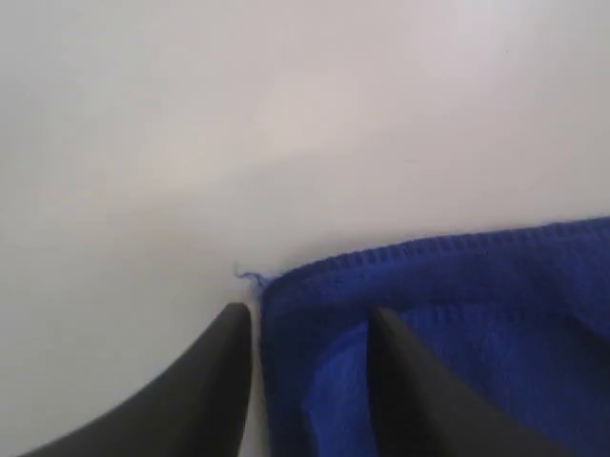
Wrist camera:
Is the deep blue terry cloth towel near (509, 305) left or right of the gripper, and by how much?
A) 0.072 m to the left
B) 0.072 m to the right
B
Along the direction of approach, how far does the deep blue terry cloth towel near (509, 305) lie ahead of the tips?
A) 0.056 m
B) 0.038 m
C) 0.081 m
B
